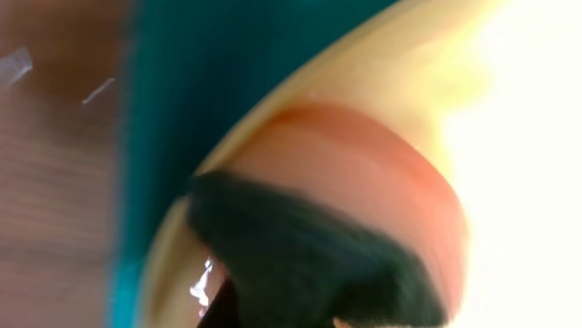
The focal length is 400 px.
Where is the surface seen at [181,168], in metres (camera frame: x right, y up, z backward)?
(-0.024, -0.001, -0.086)

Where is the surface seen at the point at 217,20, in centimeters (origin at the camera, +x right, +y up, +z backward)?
(-1.3, 2.6, -7.1)

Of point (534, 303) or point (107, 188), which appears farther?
point (534, 303)

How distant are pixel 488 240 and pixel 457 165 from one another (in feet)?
0.080

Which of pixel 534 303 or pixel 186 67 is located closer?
pixel 186 67

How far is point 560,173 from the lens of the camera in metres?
0.091

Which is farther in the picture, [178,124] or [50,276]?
[50,276]

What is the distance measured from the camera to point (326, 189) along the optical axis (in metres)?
0.085

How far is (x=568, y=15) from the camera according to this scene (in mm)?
71

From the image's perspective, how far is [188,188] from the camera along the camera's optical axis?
8.7cm

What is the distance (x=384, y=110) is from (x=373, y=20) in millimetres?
19

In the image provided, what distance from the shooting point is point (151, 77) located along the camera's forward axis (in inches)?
2.97

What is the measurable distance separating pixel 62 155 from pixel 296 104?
5.1 centimetres

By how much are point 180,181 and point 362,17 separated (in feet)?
0.164

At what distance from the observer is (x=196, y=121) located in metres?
0.080

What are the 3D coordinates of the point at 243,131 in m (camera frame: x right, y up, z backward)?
(-0.010, 0.007, -0.081)

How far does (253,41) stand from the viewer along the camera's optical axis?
2.86 inches

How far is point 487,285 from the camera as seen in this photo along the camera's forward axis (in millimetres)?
109

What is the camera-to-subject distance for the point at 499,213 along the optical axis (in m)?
0.099

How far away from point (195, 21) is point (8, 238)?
0.072 m

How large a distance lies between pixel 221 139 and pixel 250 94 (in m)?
0.011
